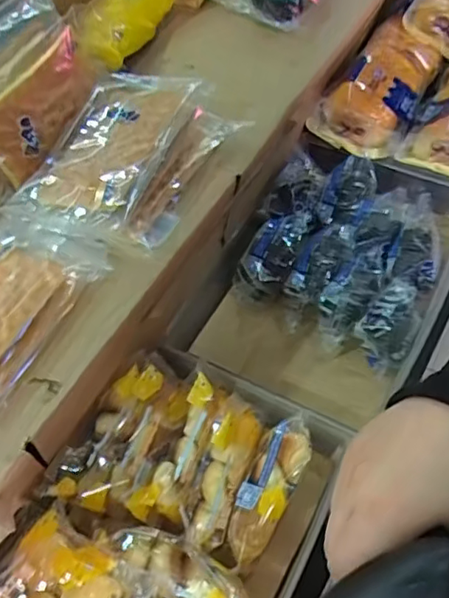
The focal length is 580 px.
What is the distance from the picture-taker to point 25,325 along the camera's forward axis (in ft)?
1.251

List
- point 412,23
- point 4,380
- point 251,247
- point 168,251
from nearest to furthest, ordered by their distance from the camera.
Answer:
point 4,380 < point 168,251 < point 251,247 < point 412,23

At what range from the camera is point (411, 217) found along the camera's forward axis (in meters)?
0.600

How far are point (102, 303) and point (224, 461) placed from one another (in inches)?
6.10

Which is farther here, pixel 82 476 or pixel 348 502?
pixel 82 476

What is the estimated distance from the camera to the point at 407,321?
21.10 inches

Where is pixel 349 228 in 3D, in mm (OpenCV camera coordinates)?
(127, -72, 582)

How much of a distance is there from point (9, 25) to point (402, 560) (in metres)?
0.445

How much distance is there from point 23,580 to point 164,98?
36.2cm

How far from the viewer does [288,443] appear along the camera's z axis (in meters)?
0.454

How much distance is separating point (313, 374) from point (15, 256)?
0.297m

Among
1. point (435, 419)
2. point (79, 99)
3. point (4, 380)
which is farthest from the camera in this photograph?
point (79, 99)

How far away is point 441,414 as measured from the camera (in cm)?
25.8

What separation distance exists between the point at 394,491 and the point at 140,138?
1.050 ft

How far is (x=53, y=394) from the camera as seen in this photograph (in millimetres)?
382

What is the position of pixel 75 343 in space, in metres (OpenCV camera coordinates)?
(-0.101, 0.030, 0.397)

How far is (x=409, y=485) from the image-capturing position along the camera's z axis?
24.3 cm

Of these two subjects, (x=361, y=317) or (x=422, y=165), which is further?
(x=422, y=165)

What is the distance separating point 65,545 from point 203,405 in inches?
5.50

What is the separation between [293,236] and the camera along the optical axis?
0.580 m

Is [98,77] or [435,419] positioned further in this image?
[98,77]

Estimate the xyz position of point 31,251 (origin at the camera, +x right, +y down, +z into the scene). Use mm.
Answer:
(-135, -33, 416)

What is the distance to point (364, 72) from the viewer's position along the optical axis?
2.022 ft
